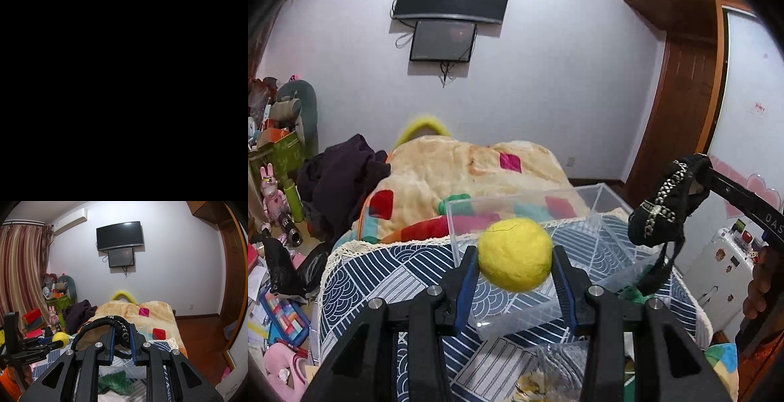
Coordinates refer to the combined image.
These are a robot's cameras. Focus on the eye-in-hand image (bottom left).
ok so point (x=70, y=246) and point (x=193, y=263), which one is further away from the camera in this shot point (x=70, y=246)
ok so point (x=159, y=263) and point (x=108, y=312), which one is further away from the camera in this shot point (x=159, y=263)
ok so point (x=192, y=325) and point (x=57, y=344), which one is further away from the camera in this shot point (x=192, y=325)
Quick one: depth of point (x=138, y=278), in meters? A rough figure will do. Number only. 1.4
